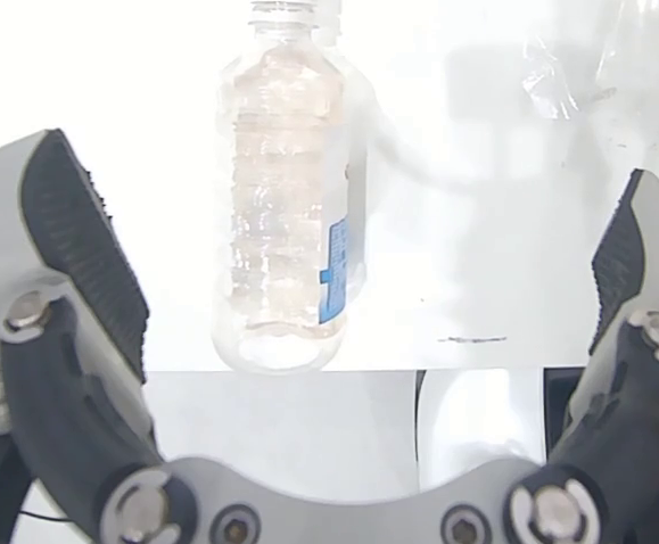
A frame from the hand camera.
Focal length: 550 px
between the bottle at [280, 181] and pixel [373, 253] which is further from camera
The more distant is pixel [373, 253].
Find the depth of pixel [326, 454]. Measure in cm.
It's about 118.7 cm away.
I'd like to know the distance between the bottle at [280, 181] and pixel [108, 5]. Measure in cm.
About 14.0 cm.
